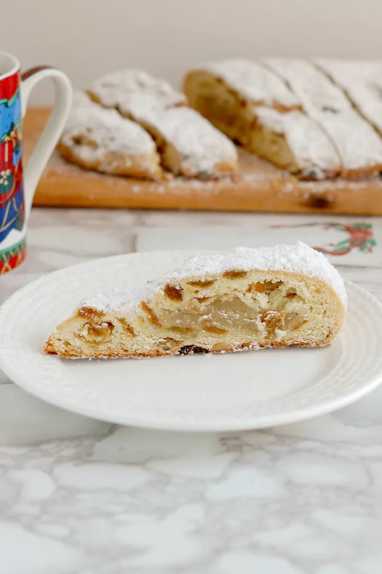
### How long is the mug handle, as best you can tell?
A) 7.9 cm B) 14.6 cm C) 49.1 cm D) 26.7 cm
A

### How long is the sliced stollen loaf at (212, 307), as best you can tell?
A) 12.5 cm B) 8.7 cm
A

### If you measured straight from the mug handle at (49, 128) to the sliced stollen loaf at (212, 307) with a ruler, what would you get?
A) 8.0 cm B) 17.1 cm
B

